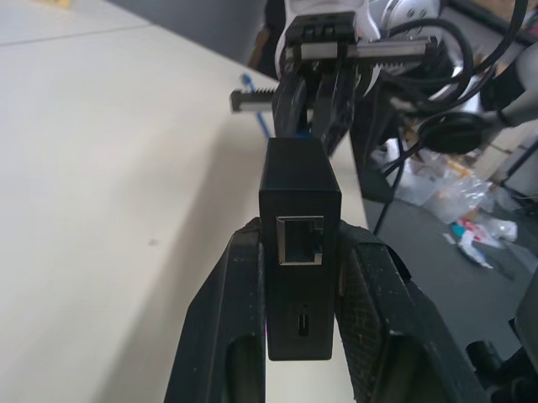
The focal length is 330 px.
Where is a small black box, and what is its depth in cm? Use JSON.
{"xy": [299, 191], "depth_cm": 7.9}
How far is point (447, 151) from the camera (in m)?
0.347
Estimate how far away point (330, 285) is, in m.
0.082
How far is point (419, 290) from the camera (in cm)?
6.4
